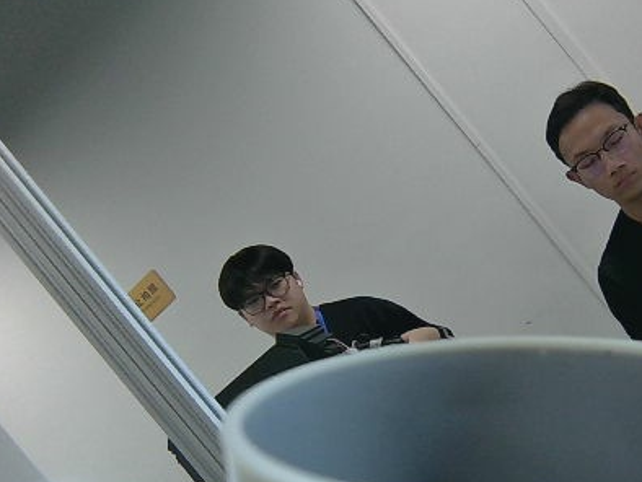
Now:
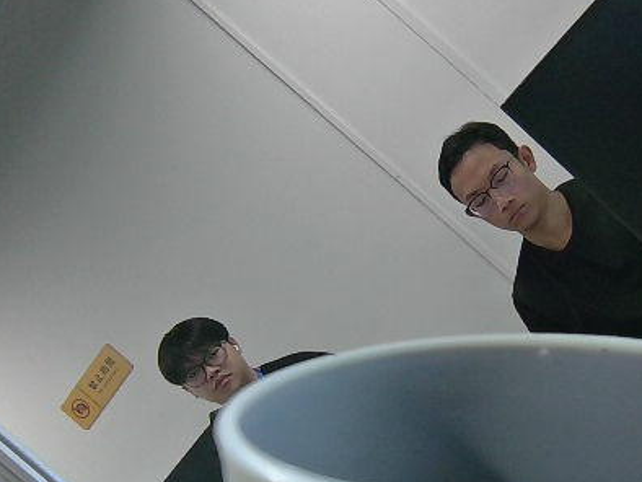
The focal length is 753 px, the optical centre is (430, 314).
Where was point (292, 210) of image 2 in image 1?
[364, 163]
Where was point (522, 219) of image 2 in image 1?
[628, 187]
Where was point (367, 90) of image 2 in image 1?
[463, 51]
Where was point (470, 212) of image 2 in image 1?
[571, 175]
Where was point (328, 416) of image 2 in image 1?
moved
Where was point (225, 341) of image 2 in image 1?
[289, 273]
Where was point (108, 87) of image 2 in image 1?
[201, 9]
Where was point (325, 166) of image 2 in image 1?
[406, 123]
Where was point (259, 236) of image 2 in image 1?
[327, 184]
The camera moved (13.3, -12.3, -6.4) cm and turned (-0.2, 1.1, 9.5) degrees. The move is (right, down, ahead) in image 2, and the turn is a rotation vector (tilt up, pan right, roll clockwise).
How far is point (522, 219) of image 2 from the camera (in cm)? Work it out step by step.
Match in image 1: (628, 187)
Lens distortion: small
Without the rotation = (628, 187) rotated by (0.2, -1.1, -9.5) degrees = (589, 155)
Parallax in x = 589 - 522 = 67 px
Pixels from centre = 589 - 430 = 159 px
Depth = (focal length * move right - pixels from centre * move ahead) / parallax = (753 * 13.3 - 159 * (-6.4)) / 67 = (10014.9 - (-1017.6)) / 67 = 11032.5 / 67 = 164.7 cm
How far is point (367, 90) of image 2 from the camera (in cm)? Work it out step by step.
Match in image 1: (463, 51)
Lens distortion: small
Without the rotation = (463, 51) rotated by (0.2, -1.1, -9.5) degrees = (405, 47)
Parallax in y = 47 - 90 = -43 px
Pixels from centre = 47 - 314 = -267 px
Depth = (focal length * move down - pixels from centre * move ahead) / parallax = (753 * (-12.3) - (-267) * (-6.4)) / (-43) = (-9261.9 - 1708.8) / (-43) = -10970.7 / (-43) = 255.1 cm
